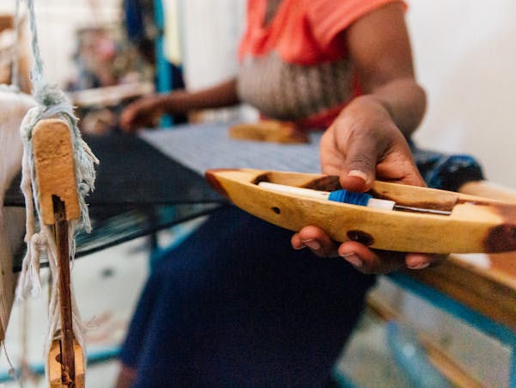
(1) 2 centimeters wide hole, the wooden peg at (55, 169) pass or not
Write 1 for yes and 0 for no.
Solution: 0
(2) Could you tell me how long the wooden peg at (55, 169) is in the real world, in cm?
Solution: The true length of the wooden peg at (55, 169), not its pixel size, is 10.0 centimeters.
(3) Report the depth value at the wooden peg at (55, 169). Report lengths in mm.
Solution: Looking through the camera, the wooden peg at (55, 169) is about 531 millimeters away.
